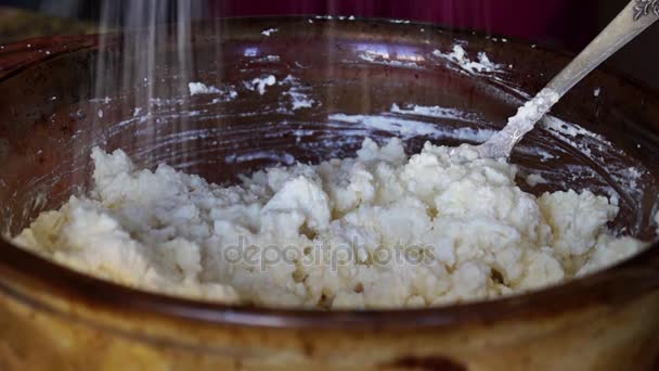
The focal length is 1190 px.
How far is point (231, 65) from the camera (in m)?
0.422
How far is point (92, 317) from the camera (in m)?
0.264
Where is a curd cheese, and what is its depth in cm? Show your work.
Location: (331, 230)
Endpoints: (14, 239), (643, 243)
Apparent size = √((643 - 14)² + (243 - 239)²) = 629 px
Physical size ≈ 19.0 cm
Distance from the camera = focal length × physical size / apparent size = 1190 × 19.0 / 629 = 35.9 cm
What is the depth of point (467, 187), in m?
0.373
